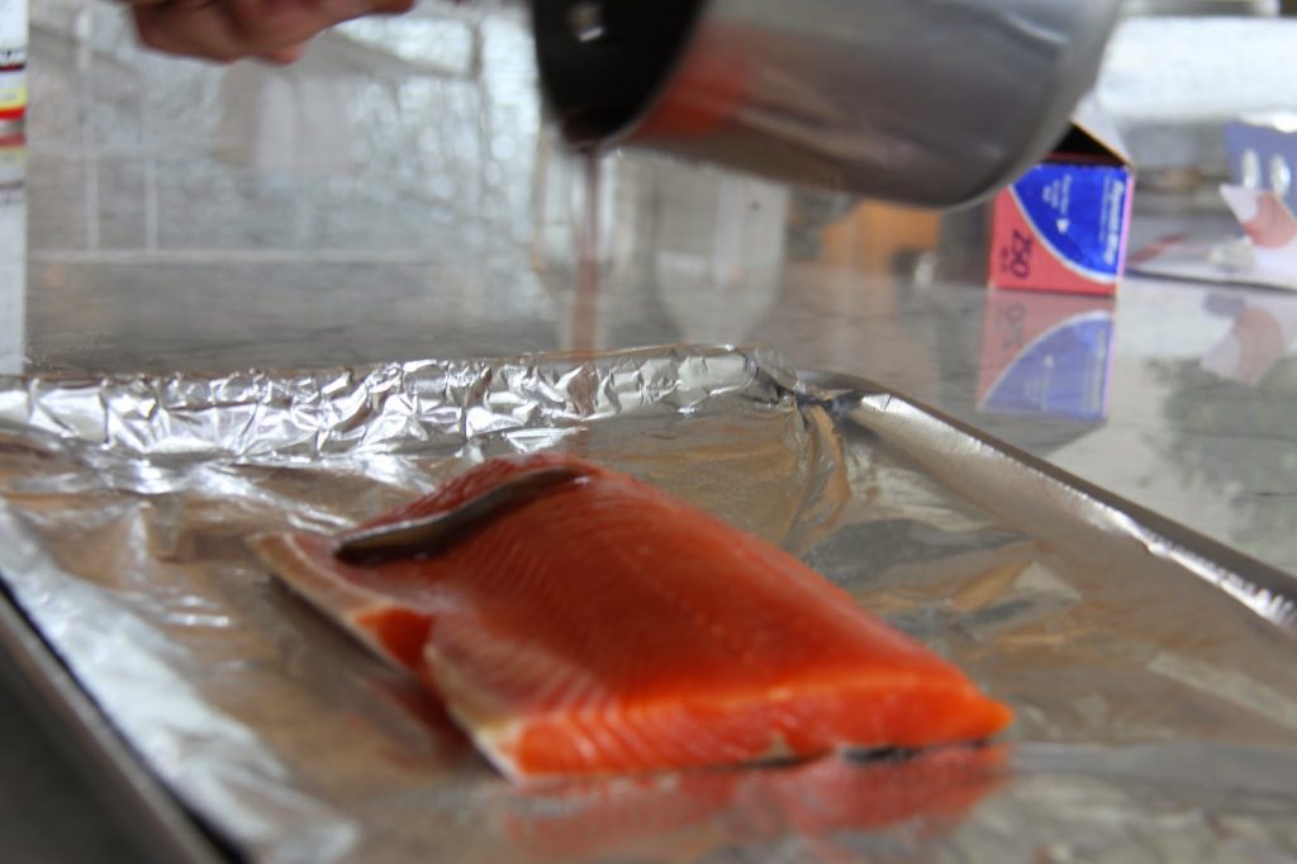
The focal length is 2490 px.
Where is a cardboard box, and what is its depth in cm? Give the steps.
Location: (1067, 217)
Endpoints: (1029, 289), (1112, 129)
Size in pixels = √((1112 − 1029)² + (289 − 129)²) = 180 px
Physical size ≈ 9.0 cm
Distance = focal length × physical size ÷ size in pixels = 2490 × 9.0 ÷ 180 = 124.5 cm
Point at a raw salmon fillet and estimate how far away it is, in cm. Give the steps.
Location: (632, 636)
Endpoints: (264, 558), (1006, 708)
Size in pixels = √((1006 − 264)² + (708 − 558)²) = 757 px
Physical size ≈ 22.3 cm
Distance = focal length × physical size ÷ size in pixels = 2490 × 22.3 ÷ 757 = 73.4 cm
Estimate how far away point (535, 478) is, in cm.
80.3
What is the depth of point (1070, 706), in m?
0.754
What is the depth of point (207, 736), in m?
0.700
